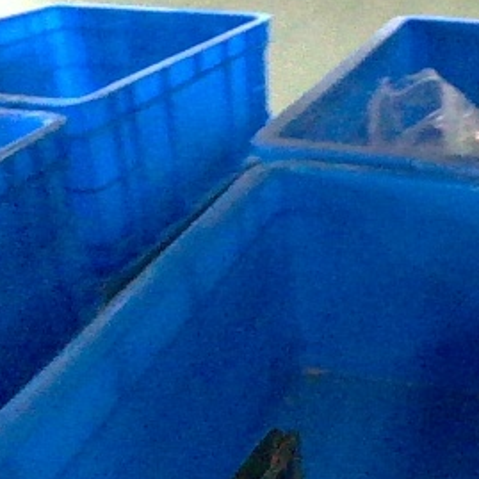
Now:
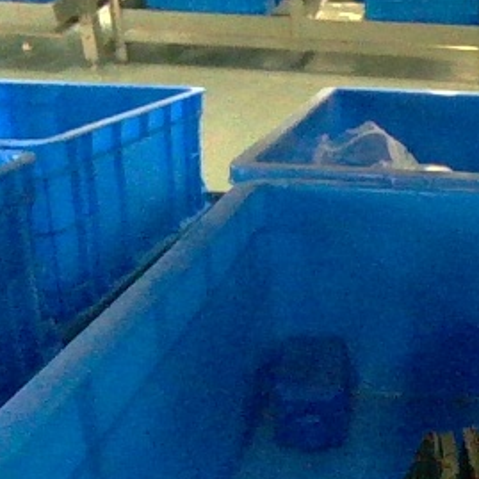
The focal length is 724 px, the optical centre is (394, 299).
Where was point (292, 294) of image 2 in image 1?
[313, 279]
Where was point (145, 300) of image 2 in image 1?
[102, 341]
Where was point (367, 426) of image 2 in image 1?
[381, 421]
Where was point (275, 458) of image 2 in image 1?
hidden
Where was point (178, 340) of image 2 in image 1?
[151, 368]
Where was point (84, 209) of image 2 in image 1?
[129, 162]
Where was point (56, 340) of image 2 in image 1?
[97, 298]
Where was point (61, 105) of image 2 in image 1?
[131, 33]
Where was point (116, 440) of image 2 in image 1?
out of view
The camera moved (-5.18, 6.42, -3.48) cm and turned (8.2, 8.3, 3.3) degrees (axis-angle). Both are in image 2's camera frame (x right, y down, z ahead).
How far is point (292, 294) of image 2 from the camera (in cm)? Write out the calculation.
In image 1: (313, 279)
Lens distortion: small
Without the rotation = (313, 279) rotated by (-8.2, -8.3, -3.3) degrees = (205, 392)
Shift in y = 392 − 294 = 98 px
Pixels from centre = 392 − 299 = 93 px
Depth = (focal length × move down − pixels from centre × move ahead) ÷ shift = (724 × 6.42 − 93 × (-3.48)) ÷ 98 = (4648.08 − (-323.64)) ÷ 98 = 4971.72 ÷ 98 = 50.7 cm
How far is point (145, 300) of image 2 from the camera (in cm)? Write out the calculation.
In image 1: (102, 341)
Lens distortion: small
Without the rotation = (102, 341) rotated by (-8.2, -8.3, -3.3) degrees = (-30, 476)
Shift in y = 476 − 300 = 176 px
Pixels from centre = 476 − 299 = 177 px
Depth = (focal length × move down − pixels from centre × move ahead) ÷ shift = (724 × 6.42 − 177 × (-3.48)) ÷ 176 = (4648.08 − (-615.96)) ÷ 176 = 5264.04 ÷ 176 = 29.9 cm
